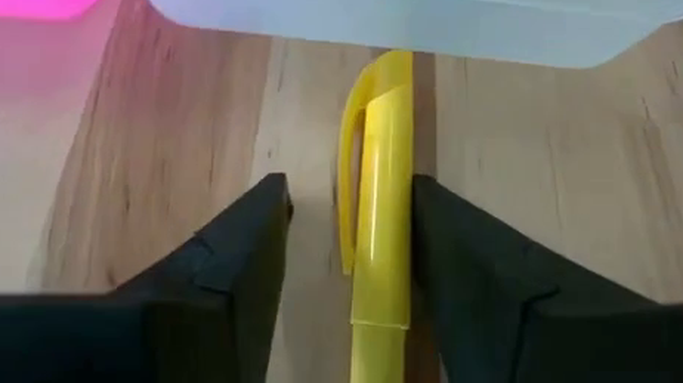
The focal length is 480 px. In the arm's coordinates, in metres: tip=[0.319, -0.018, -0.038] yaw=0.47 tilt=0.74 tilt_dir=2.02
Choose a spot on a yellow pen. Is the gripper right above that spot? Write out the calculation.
Yellow pen: at (380, 219)
Going straight down, the gripper lands at: (353, 204)
Offset right in the image: about 0.002 m
Offset up in the image: about -0.007 m
Image right, in the arm's axes = (cos(yaw), sin(yaw)) = (cos(0.47), sin(0.47)) = (0.892, 0.453)
Image up, in the arm's axes = (-sin(yaw), cos(yaw)) = (-0.453, 0.892)
Move = offset right * image right + offset up * image up = 0.002 * (0.892, 0.453) + (-0.007) * (-0.453, 0.892) = (0.005, -0.005) m
Target = tip + move = (0.319, -0.018) + (0.005, -0.005) = (0.324, -0.023) m
Distance to move = sqrt(0.005^2 + (-0.005)^2) = 0.007 m
Lined up (within 0.02 m)? 0.007 < 0.02, so yes
